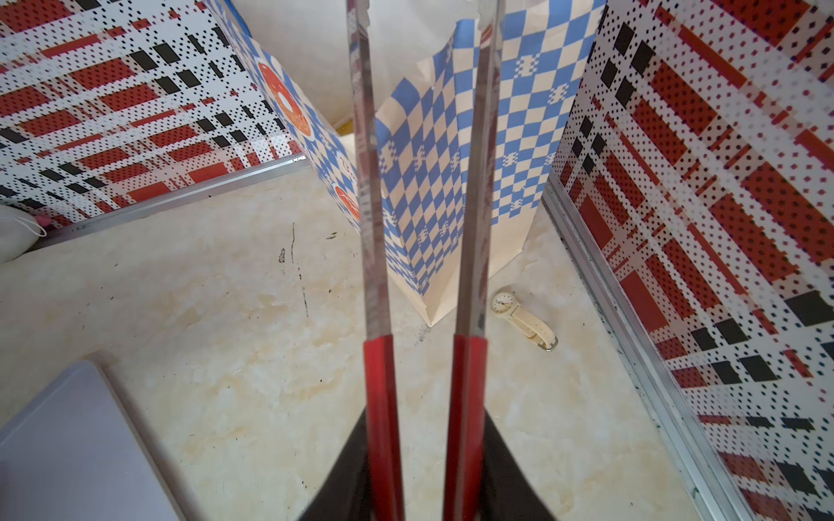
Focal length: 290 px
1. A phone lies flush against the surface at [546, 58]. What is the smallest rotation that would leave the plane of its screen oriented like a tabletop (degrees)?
88
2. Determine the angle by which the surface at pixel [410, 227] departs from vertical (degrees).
2
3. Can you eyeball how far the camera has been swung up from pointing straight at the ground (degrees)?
26
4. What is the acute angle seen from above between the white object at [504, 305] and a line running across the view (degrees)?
52
